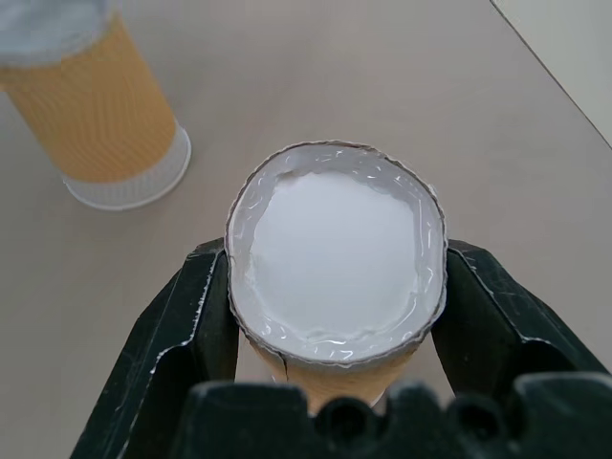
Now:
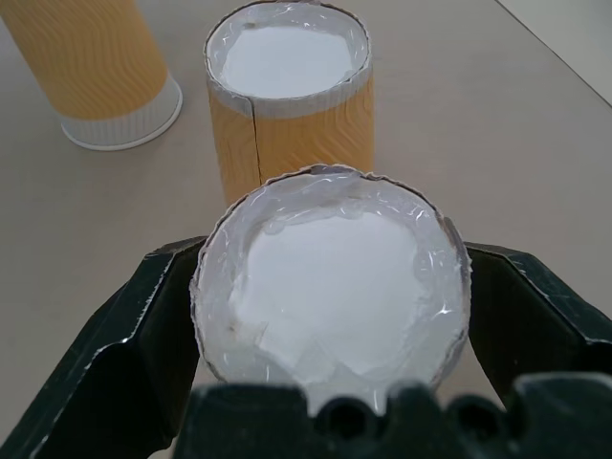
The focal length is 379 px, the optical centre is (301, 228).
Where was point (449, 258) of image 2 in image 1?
moved
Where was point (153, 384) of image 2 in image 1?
on the gripper
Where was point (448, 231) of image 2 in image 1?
moved
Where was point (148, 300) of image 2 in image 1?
on the gripper
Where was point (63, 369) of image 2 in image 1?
on the gripper
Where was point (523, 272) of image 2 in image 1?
on the gripper
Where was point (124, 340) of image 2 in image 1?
on the gripper
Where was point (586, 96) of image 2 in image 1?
out of view
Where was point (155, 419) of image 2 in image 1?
on the gripper
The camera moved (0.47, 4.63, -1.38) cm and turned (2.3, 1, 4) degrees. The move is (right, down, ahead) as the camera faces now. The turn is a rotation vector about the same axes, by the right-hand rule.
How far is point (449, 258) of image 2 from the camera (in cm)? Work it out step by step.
Same point in image 1: it moved, so can't triangulate
Estimated depth ≈ 7.1 cm
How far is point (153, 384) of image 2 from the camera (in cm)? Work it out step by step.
Same point in image 1: it moves with the camera, so can't triangulate
Estimated depth ≈ 6.2 cm
